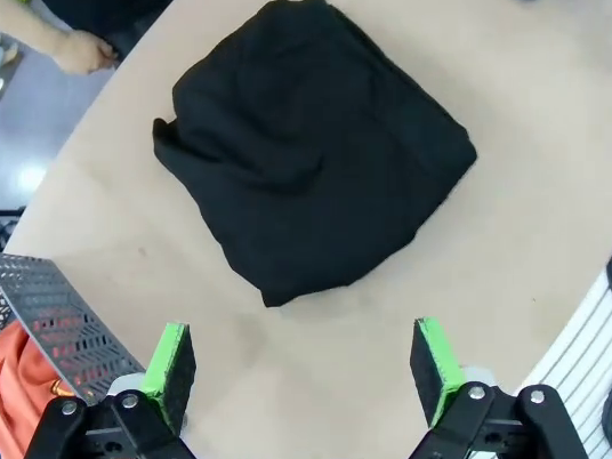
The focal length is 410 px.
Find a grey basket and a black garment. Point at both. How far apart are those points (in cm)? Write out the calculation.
Grey basket: at (25, 289), depth ≈ 37.4 cm
Black garment: at (314, 156), depth ≈ 34.3 cm
Difference in the image plane ≈ 33.5 cm
Depth difference = 37.4 - 34.3 = 3.1 cm
Straight-line distance = √(difference in the image plane² + depth difference²) = √(33.5² + 3.1²) = 33.6 cm
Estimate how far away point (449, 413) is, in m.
0.09
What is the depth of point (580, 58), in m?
0.37
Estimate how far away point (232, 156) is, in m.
0.36
